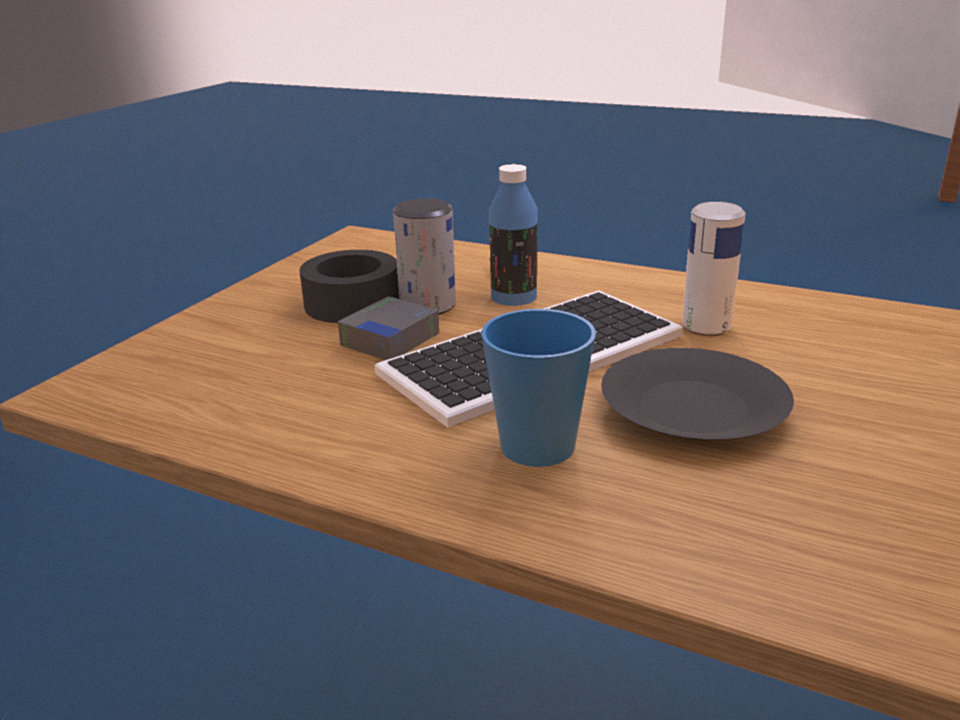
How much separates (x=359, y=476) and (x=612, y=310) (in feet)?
1.227

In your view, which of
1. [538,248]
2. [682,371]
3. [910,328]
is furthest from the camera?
[538,248]

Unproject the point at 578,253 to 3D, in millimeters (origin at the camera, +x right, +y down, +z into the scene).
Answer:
(338, -365, 2888)

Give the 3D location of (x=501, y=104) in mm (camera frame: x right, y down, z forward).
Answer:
(138, -1637, 5396)

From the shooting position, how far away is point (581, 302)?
951 mm

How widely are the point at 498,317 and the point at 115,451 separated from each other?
36.3 centimetres

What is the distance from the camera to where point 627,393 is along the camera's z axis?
0.775 meters

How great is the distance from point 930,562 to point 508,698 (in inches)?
30.90

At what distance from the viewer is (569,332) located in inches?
27.64

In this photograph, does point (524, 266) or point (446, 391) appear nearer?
point (446, 391)

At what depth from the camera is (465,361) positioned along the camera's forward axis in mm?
826

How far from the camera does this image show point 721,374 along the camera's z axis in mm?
803

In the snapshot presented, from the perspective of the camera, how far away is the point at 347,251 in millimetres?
1030

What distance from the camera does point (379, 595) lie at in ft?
4.664

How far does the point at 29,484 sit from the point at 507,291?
1.274 m

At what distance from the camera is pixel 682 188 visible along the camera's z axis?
11.698 ft

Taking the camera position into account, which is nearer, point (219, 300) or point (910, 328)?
point (910, 328)

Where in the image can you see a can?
[425,253]
